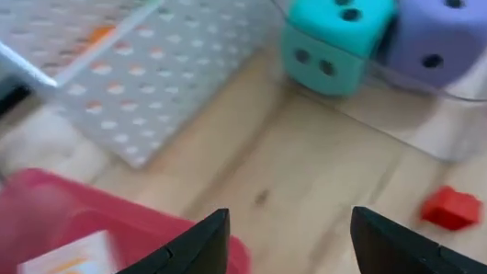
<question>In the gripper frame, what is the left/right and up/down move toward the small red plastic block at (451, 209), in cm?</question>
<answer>Right 13.2cm, down 5.2cm.</answer>
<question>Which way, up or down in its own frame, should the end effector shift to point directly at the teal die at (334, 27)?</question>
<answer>Up.</answer>
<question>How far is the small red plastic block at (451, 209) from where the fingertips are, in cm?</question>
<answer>17.7cm.</answer>
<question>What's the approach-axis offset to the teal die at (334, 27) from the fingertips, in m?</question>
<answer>0.168m.</answer>
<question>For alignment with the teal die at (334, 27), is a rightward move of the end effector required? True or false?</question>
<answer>True.</answer>
